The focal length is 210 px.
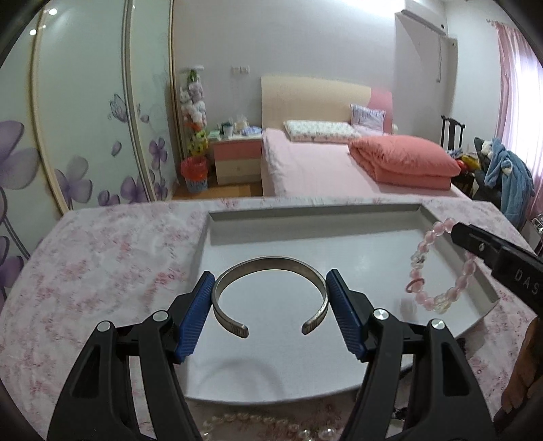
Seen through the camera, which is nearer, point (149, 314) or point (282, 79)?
point (149, 314)

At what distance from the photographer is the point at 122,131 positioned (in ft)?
3.265

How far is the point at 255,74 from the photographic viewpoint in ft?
5.571

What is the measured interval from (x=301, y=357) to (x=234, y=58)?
225.9 cm

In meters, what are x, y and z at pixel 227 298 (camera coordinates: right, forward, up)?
(-0.042, 0.191, -0.076)

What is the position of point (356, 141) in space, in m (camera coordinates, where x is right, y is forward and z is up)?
(0.621, 1.356, 0.571)

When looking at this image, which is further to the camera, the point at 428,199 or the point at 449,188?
the point at 449,188

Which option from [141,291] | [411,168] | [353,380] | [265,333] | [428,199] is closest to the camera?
[353,380]

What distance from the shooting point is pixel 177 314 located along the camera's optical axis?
0.242 feet

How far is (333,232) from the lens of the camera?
0.879ft

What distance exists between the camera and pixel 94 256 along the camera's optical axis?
22.4 cm

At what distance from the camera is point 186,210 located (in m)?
0.320

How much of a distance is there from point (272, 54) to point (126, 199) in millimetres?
1839

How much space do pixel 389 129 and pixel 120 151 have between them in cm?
259.2

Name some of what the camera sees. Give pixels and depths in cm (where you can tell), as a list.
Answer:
- floral cloth [101,271]: 20.4 cm
- silver cuff bangle [268,271]
- shallow grey tray [306,216]: 26.9 cm
- pink bead bracelet [438,268]

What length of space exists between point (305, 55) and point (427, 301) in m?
2.279

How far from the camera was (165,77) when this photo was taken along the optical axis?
1.434 meters

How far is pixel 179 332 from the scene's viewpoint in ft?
0.214
